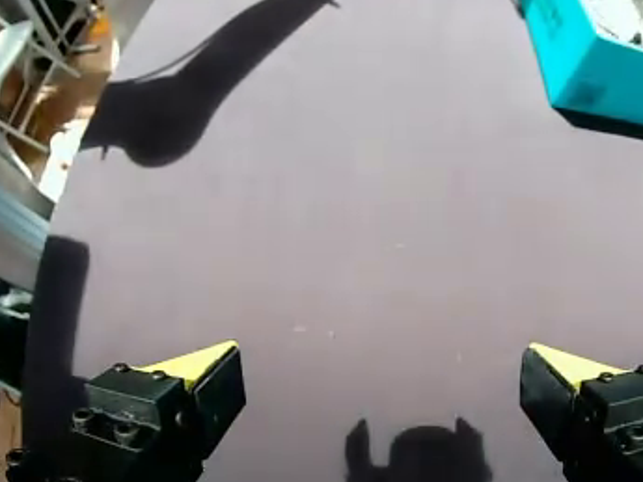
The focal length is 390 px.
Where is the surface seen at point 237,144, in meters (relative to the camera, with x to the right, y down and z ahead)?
(-0.100, -0.111, 0.442)

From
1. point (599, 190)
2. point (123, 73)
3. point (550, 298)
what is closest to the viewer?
point (550, 298)

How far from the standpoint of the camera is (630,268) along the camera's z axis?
35.6 centimetres

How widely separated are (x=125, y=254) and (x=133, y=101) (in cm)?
22.3

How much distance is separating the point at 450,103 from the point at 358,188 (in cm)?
16.8

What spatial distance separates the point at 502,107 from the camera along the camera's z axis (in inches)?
17.36

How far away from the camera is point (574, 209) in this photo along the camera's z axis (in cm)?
38.7

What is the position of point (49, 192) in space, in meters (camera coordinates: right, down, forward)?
(-0.740, -0.108, 0.866)

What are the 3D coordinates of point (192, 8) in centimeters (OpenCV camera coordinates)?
(-22.9, -37.4, 54.5)

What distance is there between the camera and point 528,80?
0.46 metres

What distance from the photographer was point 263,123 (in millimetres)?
451

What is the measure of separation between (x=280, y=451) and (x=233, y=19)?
0.57 meters

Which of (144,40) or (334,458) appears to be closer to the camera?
(334,458)

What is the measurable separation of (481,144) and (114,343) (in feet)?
1.55

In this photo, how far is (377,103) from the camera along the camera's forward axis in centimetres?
45.1

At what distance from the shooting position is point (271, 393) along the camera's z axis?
13.77 inches

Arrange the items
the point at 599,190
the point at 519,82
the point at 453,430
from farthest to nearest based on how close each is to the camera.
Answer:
the point at 519,82 → the point at 599,190 → the point at 453,430

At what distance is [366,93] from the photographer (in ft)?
1.50

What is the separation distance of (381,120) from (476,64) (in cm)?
17.3

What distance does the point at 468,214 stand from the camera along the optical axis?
0.40m

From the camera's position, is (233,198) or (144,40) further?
(144,40)

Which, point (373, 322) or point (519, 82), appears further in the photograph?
point (519, 82)

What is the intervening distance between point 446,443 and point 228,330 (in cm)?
23.4
